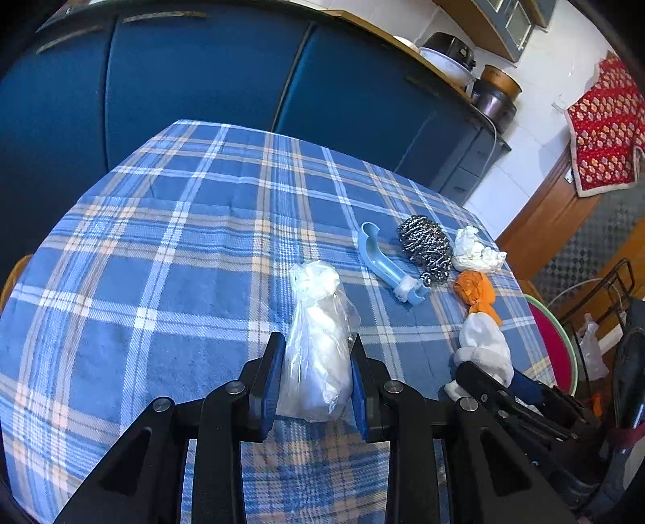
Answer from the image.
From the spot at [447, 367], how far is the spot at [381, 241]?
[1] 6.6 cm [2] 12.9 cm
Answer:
2
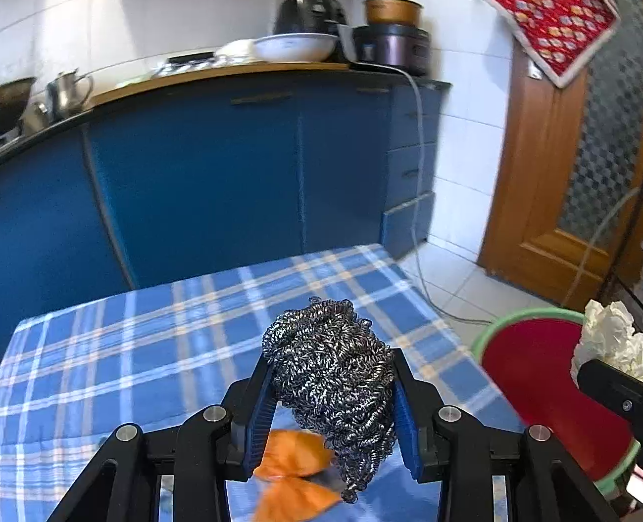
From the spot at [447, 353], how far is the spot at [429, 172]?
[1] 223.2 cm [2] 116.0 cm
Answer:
2
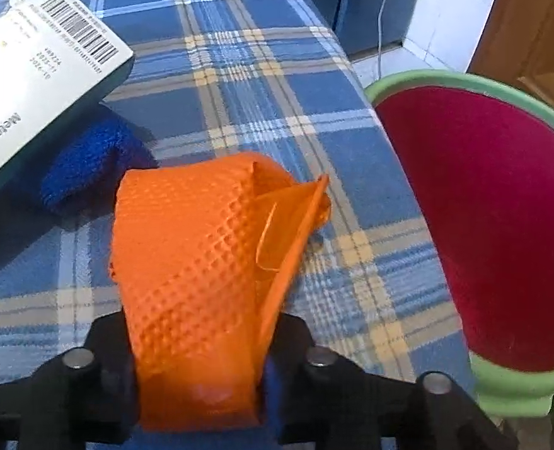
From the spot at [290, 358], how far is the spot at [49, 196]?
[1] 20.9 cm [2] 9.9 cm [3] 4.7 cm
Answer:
2
